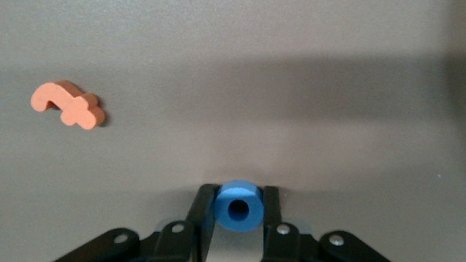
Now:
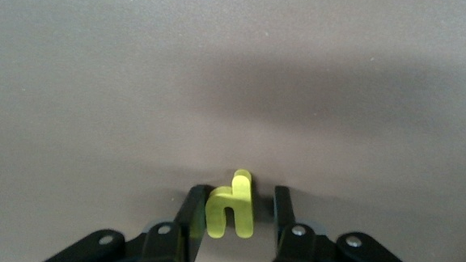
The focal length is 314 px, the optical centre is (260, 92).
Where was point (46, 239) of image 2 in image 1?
out of view
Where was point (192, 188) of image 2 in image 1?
on the gripper
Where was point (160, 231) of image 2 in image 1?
on the gripper
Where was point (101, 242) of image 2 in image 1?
on the gripper
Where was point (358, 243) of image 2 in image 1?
on the gripper
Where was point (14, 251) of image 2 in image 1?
out of view
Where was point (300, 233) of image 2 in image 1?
on the gripper
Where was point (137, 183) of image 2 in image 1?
out of view
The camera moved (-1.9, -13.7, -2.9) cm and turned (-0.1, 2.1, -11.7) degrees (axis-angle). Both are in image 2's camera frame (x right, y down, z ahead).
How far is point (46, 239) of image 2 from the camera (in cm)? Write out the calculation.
Match in image 1: out of view, so can't triangulate
Depth by eye: about 16.9 cm
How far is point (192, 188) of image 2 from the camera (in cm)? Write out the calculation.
Match in image 1: it moves with the camera, so can't triangulate
Depth by eye: about 15.4 cm
